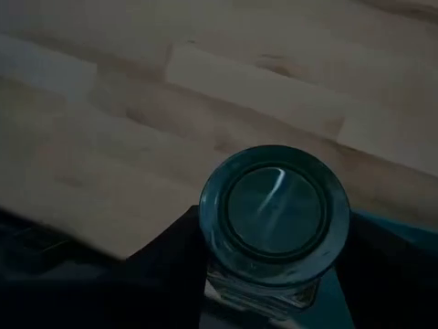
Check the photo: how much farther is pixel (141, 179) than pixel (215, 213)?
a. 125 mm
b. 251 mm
b
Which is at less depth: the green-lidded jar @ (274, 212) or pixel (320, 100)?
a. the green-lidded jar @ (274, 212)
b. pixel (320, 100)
a
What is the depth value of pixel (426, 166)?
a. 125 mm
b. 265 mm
b
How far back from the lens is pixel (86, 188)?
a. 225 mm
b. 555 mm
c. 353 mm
c
